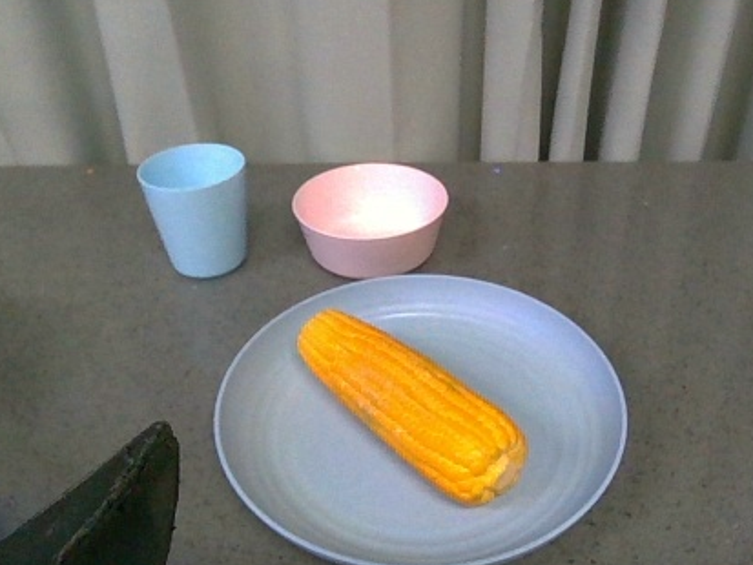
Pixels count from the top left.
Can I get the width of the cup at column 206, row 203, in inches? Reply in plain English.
The physical width of the cup at column 206, row 203 comes out to 2.6 in.
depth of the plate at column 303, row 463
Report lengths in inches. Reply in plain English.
The depth of the plate at column 303, row 463 is 15.1 in.
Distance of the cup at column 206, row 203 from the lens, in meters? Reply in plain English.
The cup at column 206, row 203 appears at a camera distance of 0.505 m.
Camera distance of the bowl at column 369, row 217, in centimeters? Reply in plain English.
In camera coordinates, the bowl at column 369, row 217 has a depth of 60.6 cm.
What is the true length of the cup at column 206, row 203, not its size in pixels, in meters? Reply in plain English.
At full length, the cup at column 206, row 203 measures close to 0.101 m.
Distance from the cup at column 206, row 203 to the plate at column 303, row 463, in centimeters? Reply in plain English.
Straight-line distance, the plate at column 303, row 463 to the cup at column 206, row 203: 21.1 cm.
